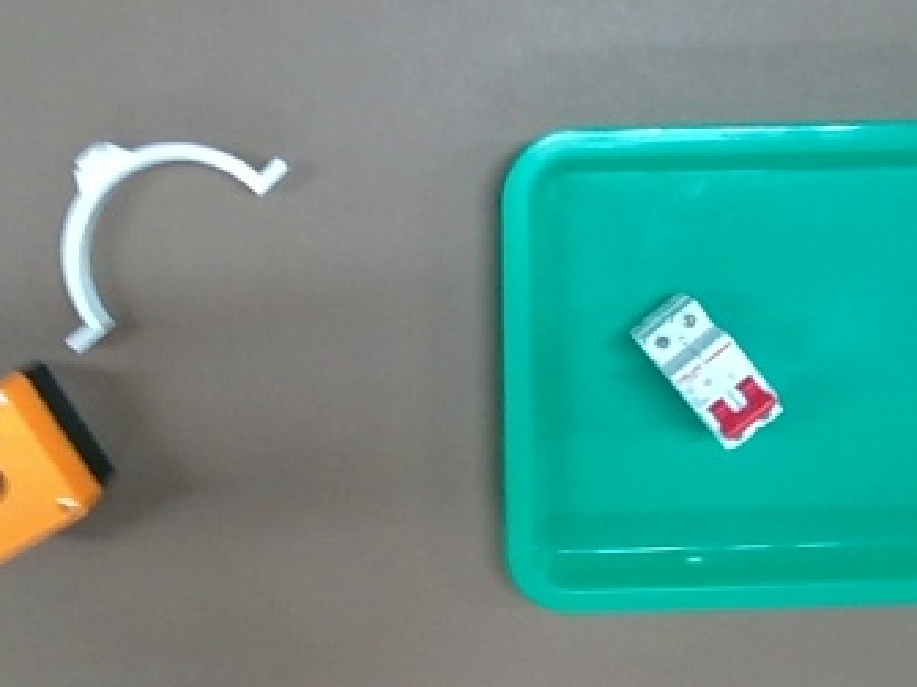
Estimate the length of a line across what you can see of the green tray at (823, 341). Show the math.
Physical size ≈ 26.2 cm
Edge pixels: (818, 127), (831, 603)
Size in pixels = √((831 - 818)² + (603 - 127)²) = 476 px
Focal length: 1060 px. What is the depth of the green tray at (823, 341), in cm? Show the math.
Depth = focal length · physical size / size in pixels = 1060 · 26.2 / 476 = 58.3 cm
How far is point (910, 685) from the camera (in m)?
0.631
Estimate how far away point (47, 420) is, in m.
0.555
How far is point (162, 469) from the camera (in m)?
0.603
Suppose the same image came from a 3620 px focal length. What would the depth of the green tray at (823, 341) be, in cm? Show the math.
Depth = focal length · physical size / size in pixels = 3620 · 26.2 / 476 = 199.3 cm
